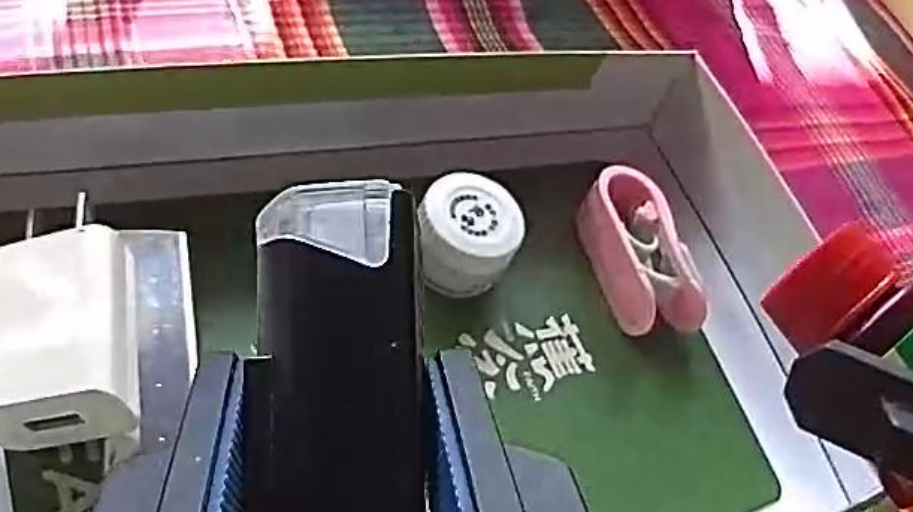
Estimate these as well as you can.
<question>longest dimension the pink clip at (631, 244)</question>
<answer>About 5 cm.</answer>
